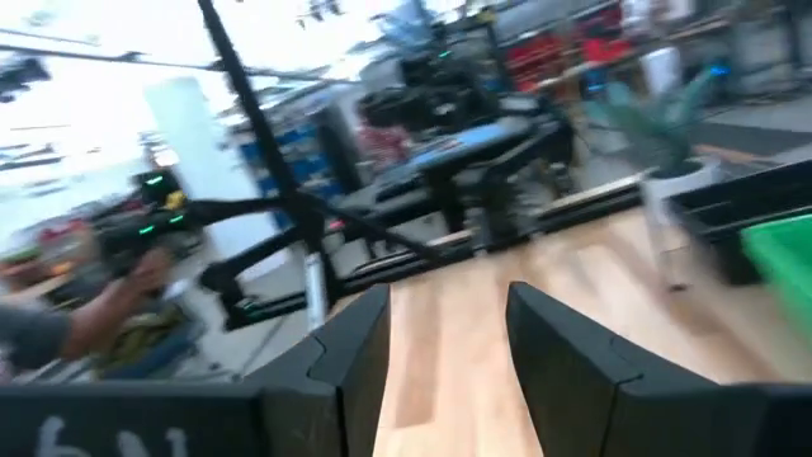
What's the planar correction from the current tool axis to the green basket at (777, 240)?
right 34.2 centimeters; down 9.0 centimeters
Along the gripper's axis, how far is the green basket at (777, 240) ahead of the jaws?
around 26.7 centimeters
